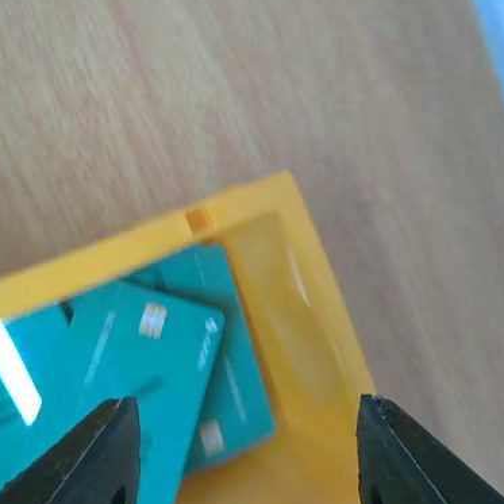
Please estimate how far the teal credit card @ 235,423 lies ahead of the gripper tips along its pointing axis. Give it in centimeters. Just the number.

9.5

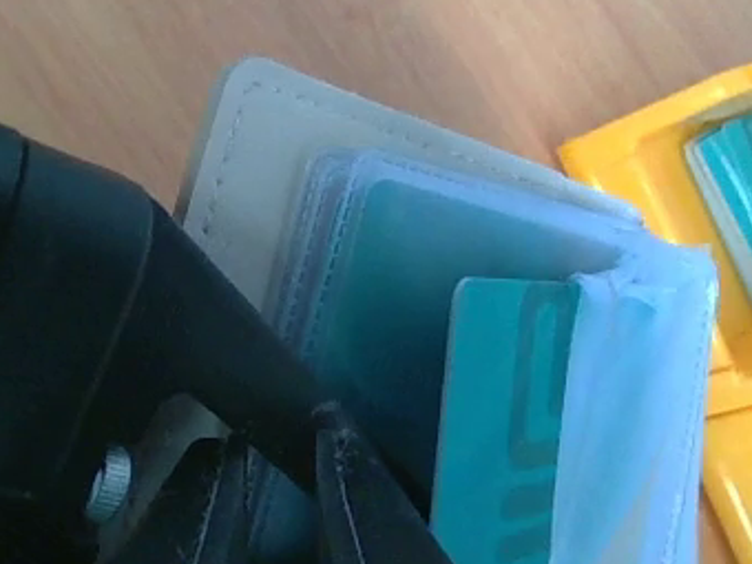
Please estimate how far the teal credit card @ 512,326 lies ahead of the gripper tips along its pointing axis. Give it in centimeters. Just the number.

1.9

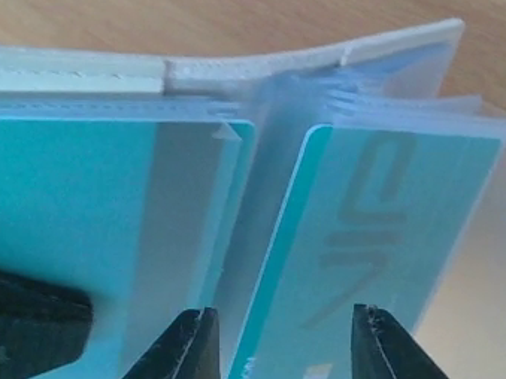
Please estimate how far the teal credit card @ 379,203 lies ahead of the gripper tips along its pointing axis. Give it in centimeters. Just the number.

3.8

